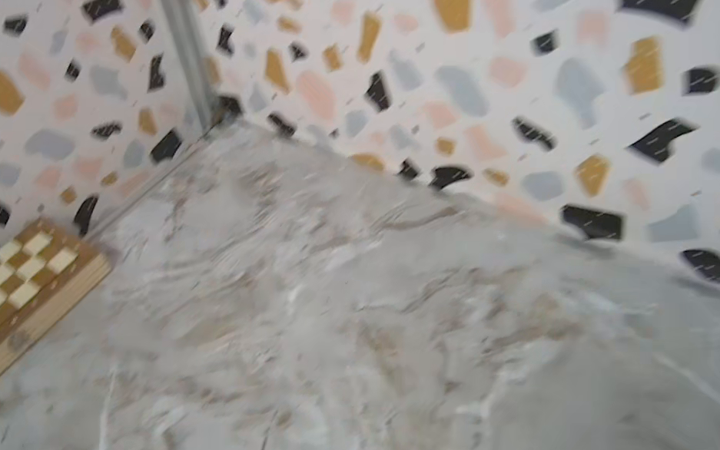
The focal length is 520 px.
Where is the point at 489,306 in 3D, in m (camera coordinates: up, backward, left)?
(-0.071, -0.484, -0.113)

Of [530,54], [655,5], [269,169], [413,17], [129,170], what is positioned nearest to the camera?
[655,5]

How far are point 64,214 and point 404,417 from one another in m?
0.504

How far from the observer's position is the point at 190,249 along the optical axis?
56.4 centimetres

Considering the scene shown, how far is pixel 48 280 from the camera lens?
1.659ft

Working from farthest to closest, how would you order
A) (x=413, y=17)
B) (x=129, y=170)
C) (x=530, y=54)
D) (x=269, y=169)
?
1. (x=129, y=170)
2. (x=269, y=169)
3. (x=413, y=17)
4. (x=530, y=54)

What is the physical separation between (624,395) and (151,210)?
52.1cm

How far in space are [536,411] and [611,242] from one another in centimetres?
20.2

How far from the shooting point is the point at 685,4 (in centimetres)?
41.1

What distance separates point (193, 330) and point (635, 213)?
422mm

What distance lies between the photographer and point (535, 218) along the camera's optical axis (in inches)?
22.37

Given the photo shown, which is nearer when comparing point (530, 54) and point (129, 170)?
point (530, 54)

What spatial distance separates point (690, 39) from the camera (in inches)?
16.56

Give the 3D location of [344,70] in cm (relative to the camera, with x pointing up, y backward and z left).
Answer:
(15.8, -60.9, 2.3)

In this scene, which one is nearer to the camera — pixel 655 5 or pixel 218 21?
pixel 655 5

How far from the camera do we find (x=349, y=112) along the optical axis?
0.639 meters

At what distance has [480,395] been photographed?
0.422m

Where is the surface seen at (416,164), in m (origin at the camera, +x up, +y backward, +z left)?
(0.061, -0.627, -0.060)

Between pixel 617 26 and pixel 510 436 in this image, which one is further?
pixel 617 26

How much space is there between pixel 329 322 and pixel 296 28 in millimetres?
321

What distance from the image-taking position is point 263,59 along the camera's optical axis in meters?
0.667

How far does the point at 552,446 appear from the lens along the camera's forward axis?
1.284 feet

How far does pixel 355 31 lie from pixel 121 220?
339 millimetres
